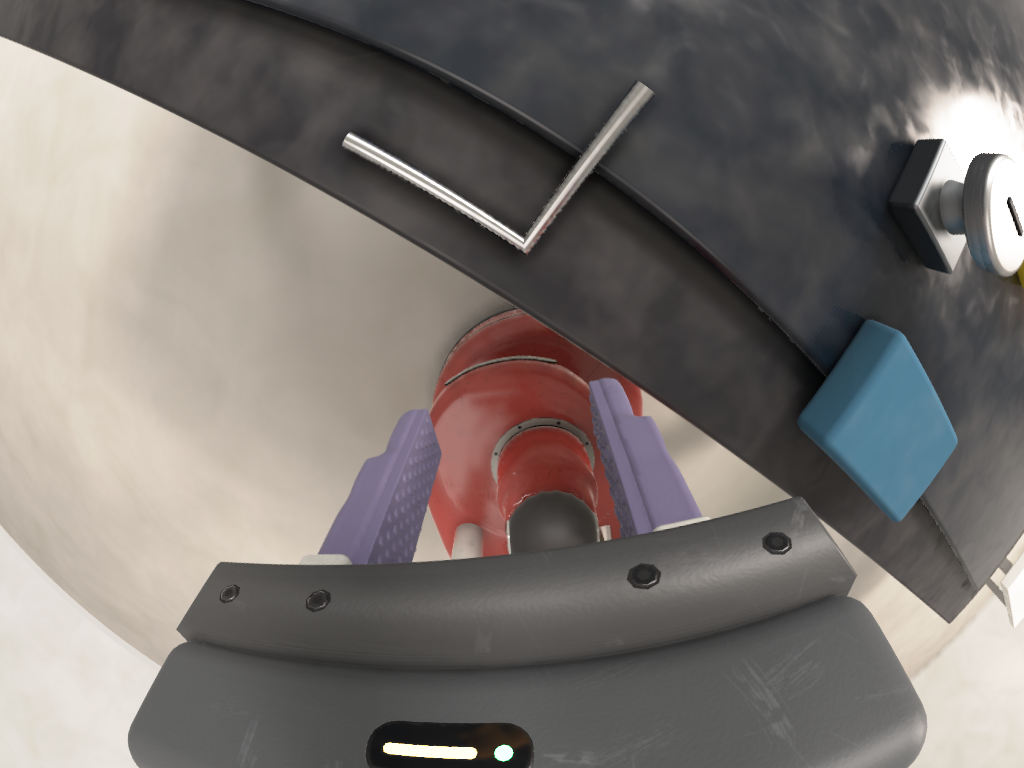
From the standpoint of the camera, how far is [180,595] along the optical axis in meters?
1.430

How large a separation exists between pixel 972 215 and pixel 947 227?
0.132ft

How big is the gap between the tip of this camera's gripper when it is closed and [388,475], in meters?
0.052

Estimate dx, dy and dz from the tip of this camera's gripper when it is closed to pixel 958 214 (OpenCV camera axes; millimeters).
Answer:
(243, -105, -19)

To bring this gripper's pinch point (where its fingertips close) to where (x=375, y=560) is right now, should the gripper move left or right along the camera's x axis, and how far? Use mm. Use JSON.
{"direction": "left", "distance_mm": 30}

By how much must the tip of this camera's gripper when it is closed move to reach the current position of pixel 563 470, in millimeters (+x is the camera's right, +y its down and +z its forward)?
(70, 104, 425)

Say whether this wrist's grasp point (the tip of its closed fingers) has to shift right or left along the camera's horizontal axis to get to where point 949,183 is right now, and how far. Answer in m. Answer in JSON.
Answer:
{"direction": "right", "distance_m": 0.246}

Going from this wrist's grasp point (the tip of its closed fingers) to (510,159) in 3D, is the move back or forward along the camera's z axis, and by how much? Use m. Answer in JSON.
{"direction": "forward", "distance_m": 0.031}

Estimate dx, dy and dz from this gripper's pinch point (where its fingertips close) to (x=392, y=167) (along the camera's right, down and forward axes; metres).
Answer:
(-0.054, -0.110, 0.023)

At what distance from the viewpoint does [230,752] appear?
33 millimetres

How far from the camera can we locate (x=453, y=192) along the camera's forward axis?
0.181 metres

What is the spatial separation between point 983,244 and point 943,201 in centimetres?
4.3

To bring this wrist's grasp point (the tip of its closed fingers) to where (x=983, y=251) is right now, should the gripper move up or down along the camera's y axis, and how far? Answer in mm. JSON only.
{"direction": "up", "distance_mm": 78}

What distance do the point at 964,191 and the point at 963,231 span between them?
37 mm

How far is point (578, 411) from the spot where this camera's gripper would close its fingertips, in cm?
51.5

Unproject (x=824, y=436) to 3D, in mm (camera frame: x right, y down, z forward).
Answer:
(167, 28, 189)

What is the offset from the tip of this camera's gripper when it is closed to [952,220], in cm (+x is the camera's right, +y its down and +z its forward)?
(24.4, -10.3, -1.3)

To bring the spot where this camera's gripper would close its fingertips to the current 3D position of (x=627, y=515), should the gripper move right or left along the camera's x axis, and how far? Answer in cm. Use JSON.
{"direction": "right", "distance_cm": 2.5}

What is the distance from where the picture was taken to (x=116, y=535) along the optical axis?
1.314 m

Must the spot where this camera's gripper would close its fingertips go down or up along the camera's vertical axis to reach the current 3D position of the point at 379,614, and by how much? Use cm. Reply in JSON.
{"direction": "down", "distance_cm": 2.2}
